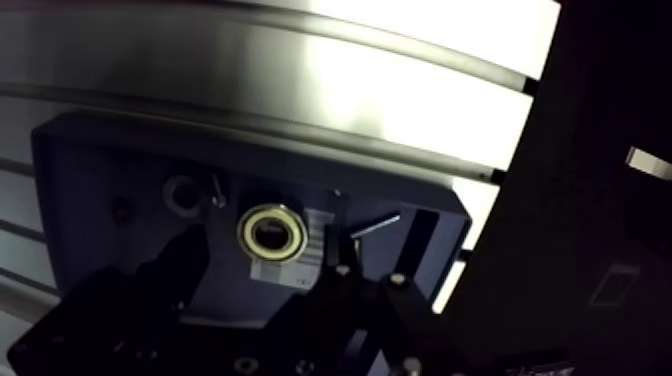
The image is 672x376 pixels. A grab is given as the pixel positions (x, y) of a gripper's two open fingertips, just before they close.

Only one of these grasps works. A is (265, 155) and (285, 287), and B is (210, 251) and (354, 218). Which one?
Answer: B

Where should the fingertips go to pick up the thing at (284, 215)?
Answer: [[268, 186], [277, 265]]

